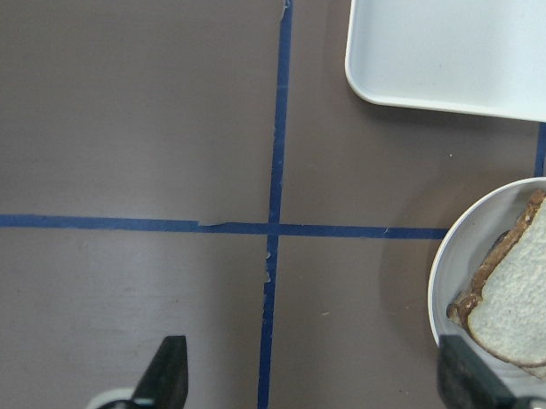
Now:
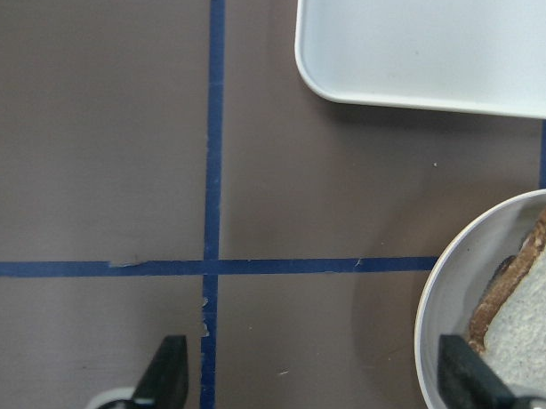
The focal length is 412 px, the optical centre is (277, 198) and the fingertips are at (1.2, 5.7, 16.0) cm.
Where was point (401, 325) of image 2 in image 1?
[417, 281]
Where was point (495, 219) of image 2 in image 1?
[496, 199]
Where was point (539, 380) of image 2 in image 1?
[523, 326]
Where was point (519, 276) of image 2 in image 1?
[511, 243]
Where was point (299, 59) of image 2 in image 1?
[347, 69]
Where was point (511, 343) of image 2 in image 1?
[503, 296]
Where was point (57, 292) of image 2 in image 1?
[159, 242]
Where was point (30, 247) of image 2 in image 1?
[140, 208]
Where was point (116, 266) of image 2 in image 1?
[204, 225]
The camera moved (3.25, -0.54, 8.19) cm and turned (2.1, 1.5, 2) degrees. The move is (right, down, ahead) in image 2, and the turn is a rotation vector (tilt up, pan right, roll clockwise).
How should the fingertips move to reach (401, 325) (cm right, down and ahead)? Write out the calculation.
Match in image 1: (417, 281)
Lens distortion: small
Corrected for the turn = (417, 281) rotated by (-2.1, -1.5, -2) degrees = (409, 291)
Disparity in y = 291 - 325 = -34 px
Pixels from centre = 291 - 198 = 93 px
Depth = (focal length * move down - pixels from centre * move ahead) / disparity = (412 * (-0.54) - 93 * 8.19) / (-34) = (-222.48 - 761.67) / (-34) = -984.15 / (-34) = 28.9 cm
Right of the camera = (x - centre x) * depth / focal length = (401 - 277) * 28.9 / 412 = 8.7 cm
Down from the camera = (y - centre y) * depth / focal length = (325 - 198) * 28.9 / 412 = 8.9 cm
Offset = (right, down, depth) - fingertips = (8.7, 8.9, 28.9) - (1.2, 5.7, 16.0) = (7.5, 3.2, 12.9) cm
If I closed now, would that point be between the fingertips? no
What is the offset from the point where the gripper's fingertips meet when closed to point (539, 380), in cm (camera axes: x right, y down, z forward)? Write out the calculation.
Match in image 1: (523, 326)
Lens distortion: small
Corrected for the turn = (523, 326) rotated by (-2.1, -1.5, -2) degrees = (516, 332)
Disparity in y = 332 - 380 = -48 px
Pixels from centre = 332 - 198 = 134 px
Depth = (focal length * move down - pixels from centre * move ahead) / disparity = (412 * (-0.54) - 134 * 8.19) / (-48) = (-222.48 - 1097.46) / (-48) = -1319.94 / (-48) = 27.5 cm
Right of the camera: about 17.6 cm
Down from the camera: about 12.3 cm
Offset = (right, down, depth) - fingertips = (17.6, 12.3, 27.5) - (1.2, 5.7, 16.0) = (16.4, 6.6, 11.5) cm
If I closed now, would that point be between the fingertips? no
